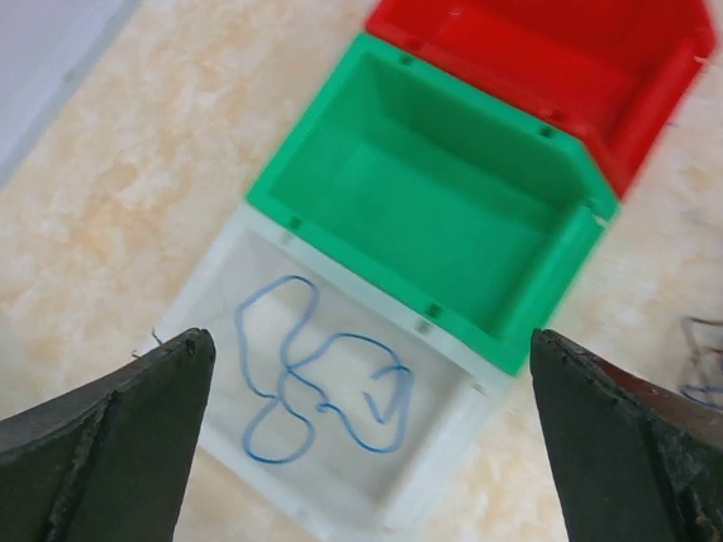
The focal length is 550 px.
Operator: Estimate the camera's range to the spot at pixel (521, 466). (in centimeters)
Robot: Maybe 33.0 cm.
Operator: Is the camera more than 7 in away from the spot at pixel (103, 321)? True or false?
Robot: True
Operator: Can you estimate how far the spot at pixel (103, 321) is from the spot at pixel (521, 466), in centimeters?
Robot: Roughly 30.2 cm in a straight line.
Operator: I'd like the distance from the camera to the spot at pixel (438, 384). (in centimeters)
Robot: The camera is 34.5 cm from the spot at pixel (438, 384).
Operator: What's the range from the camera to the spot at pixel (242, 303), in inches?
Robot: About 14.1 in.
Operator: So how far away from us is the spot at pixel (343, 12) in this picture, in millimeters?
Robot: The spot at pixel (343, 12) sits about 411 mm away.
